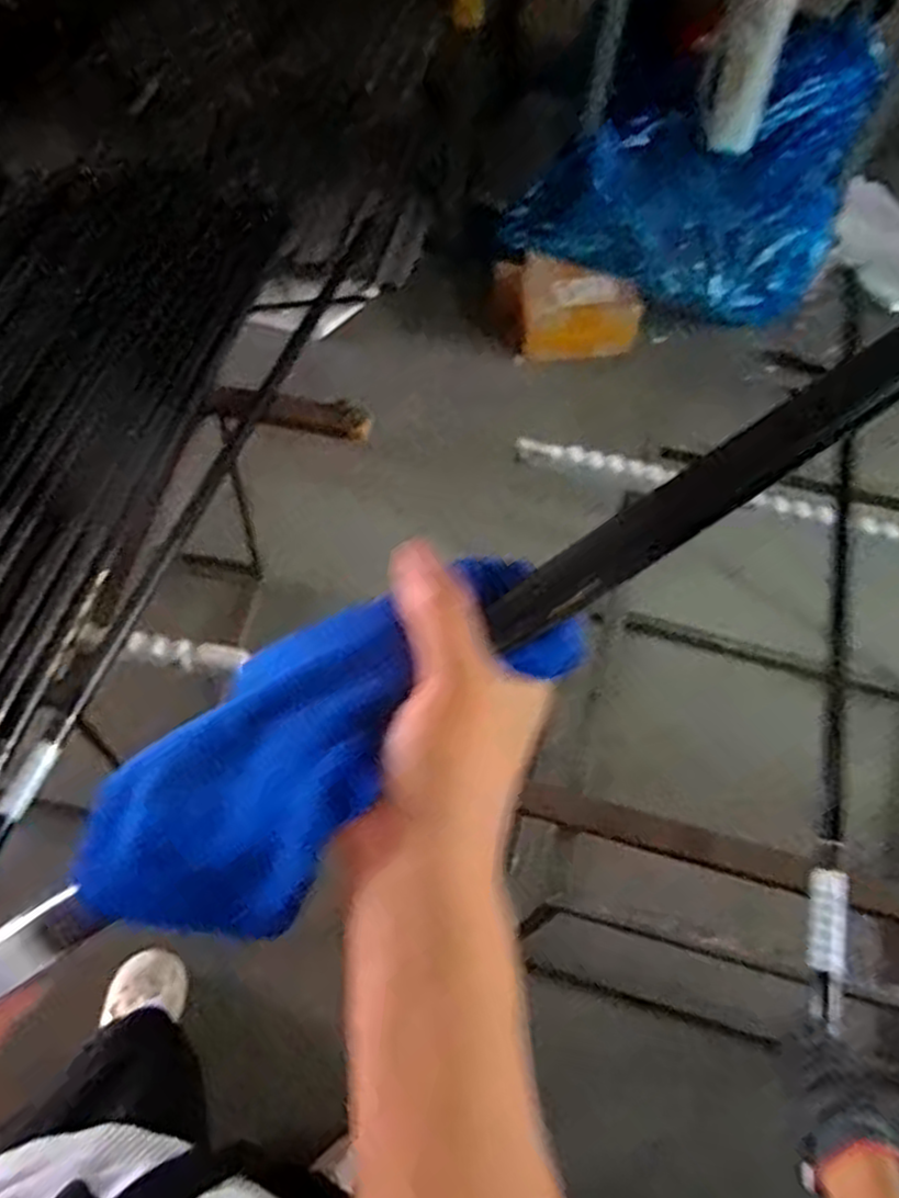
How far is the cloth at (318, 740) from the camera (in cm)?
30.1
